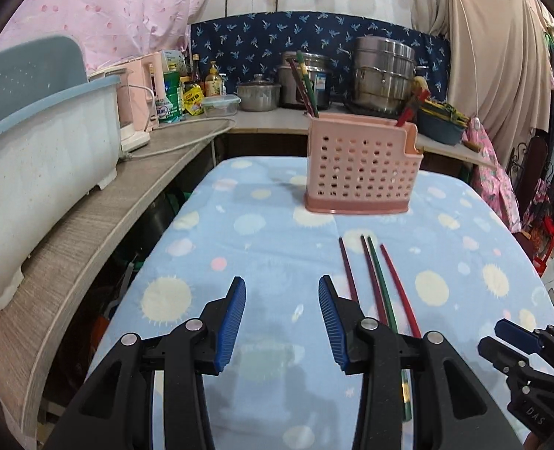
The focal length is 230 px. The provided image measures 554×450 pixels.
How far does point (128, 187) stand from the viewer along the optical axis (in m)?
0.303

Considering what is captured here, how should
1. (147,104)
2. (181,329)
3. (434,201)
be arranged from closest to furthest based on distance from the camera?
(181,329) < (434,201) < (147,104)

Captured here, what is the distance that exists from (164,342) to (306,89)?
0.335 m

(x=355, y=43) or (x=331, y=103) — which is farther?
(x=331, y=103)

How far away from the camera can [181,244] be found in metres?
0.297

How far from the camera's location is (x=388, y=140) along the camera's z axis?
0.909ft

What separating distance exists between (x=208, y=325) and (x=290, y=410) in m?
0.135

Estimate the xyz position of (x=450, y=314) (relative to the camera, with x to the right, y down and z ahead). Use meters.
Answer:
(0.205, 0.108, 0.195)

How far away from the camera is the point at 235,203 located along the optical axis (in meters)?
0.376

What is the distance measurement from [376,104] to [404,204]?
2.051 ft

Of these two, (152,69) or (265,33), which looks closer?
(152,69)

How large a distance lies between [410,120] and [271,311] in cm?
95.4

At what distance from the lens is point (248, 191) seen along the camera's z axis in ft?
1.328

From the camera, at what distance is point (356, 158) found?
11.72 inches

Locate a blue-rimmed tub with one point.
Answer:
(48,130)

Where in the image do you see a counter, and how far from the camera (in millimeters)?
[266,121], 706 millimeters

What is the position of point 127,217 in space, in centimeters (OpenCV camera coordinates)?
(-19.0, -0.9, 24.2)

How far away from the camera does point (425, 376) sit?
51 millimetres

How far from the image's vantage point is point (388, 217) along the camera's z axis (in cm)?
34.3
